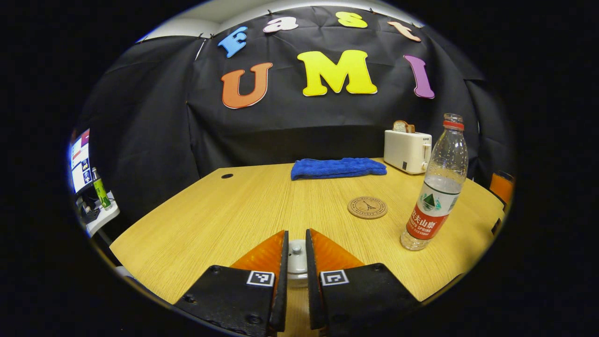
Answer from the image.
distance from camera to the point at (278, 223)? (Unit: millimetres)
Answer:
approximately 267 mm
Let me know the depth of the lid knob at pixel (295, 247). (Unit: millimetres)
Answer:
approximately 124 mm
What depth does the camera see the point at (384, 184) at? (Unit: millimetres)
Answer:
approximately 378 mm
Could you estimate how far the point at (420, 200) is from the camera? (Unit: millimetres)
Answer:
approximately 140 mm
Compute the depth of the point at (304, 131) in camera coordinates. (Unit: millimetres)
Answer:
approximately 620 mm
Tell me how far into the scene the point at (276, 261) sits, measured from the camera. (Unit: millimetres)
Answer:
approximately 92 mm
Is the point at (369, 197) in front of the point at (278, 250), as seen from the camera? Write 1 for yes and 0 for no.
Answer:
0
